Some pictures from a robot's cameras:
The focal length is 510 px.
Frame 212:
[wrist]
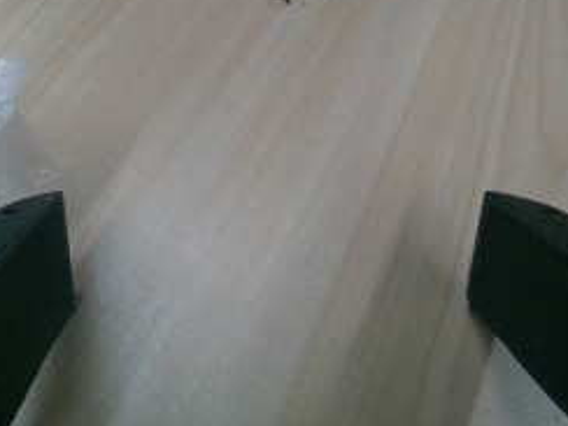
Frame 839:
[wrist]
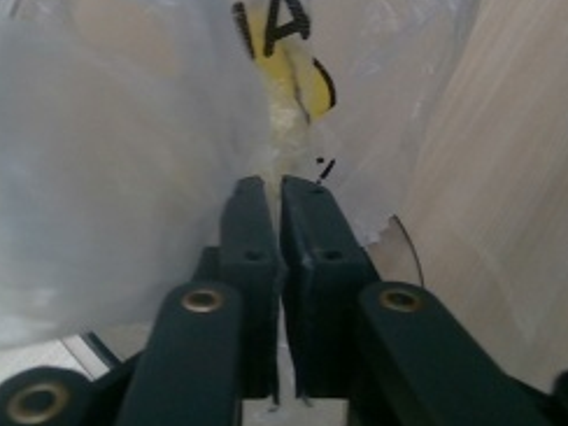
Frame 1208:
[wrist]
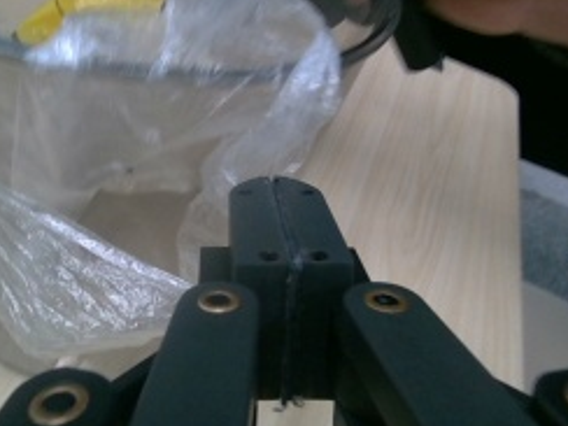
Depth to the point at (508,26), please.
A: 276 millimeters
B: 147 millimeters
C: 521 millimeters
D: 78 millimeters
A
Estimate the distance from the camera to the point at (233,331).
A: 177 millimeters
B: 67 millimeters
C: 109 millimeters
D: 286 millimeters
B
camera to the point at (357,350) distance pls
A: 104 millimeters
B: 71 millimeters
B
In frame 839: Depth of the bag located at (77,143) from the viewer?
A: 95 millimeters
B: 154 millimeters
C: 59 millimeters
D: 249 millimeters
D
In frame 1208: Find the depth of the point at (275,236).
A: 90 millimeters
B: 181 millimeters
A
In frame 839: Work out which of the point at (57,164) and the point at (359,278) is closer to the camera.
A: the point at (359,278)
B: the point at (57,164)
A
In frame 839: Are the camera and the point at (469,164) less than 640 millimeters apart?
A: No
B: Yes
B
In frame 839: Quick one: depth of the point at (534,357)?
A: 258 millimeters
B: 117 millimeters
A
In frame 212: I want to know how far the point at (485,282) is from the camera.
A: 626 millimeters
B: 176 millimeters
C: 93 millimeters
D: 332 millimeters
C
